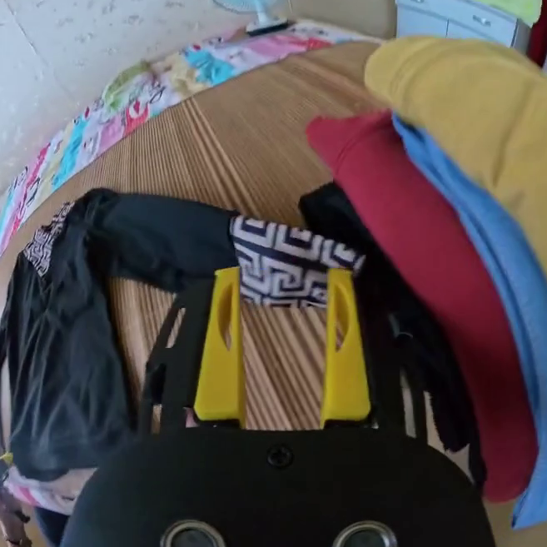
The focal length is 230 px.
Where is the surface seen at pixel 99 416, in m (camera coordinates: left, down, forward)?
(0.240, 0.195, 0.231)

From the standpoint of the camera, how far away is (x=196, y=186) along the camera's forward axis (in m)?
0.367

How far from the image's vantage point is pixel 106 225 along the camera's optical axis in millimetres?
343

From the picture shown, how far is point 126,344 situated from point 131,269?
11.0cm

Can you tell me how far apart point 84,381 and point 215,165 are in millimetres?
408

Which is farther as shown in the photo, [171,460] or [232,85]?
[232,85]

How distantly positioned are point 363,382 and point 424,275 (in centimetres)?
8.1

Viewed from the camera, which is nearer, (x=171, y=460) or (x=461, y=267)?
(x=171, y=460)

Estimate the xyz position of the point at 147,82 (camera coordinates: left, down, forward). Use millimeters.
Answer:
(509, -762, 668)

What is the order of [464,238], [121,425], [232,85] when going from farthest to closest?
[232,85], [121,425], [464,238]

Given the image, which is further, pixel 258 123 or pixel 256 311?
pixel 258 123

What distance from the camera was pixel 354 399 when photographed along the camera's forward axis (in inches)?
2.39

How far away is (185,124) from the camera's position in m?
0.468

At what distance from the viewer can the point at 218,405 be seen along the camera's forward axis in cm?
6.0

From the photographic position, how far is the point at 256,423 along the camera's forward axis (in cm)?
21.2

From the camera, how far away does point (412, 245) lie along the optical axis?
11.4 cm

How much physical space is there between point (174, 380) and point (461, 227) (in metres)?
0.141

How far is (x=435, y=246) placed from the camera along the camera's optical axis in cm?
10.3

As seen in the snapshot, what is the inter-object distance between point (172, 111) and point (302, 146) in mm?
433

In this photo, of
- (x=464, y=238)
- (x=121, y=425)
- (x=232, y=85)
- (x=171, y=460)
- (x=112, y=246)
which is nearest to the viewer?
(x=171, y=460)

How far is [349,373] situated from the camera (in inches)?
2.66

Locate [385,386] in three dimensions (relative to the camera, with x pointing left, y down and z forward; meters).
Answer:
(-0.035, 0.035, 0.063)

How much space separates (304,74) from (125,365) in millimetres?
699
